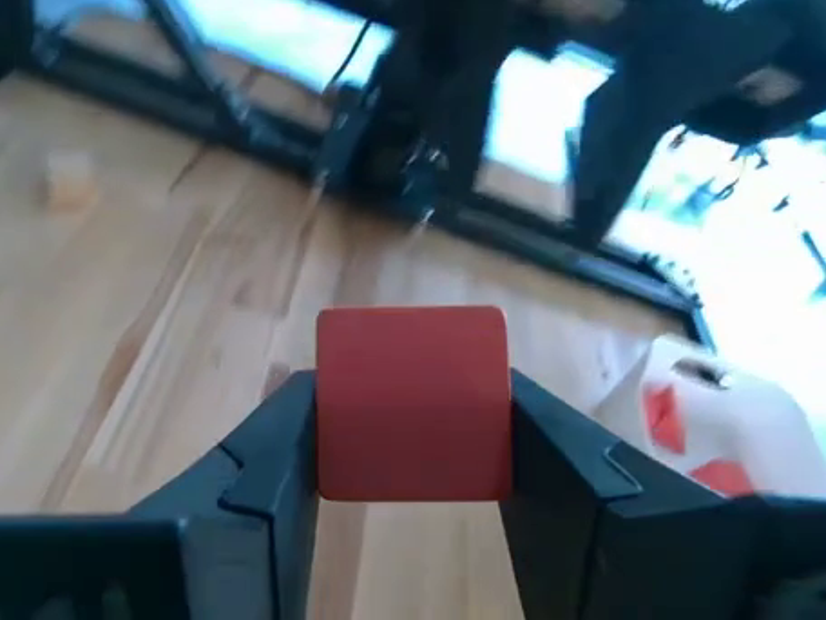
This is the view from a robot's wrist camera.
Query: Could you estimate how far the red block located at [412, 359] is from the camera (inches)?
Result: around 3.6 in
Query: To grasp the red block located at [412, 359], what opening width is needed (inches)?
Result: around 1.2 in
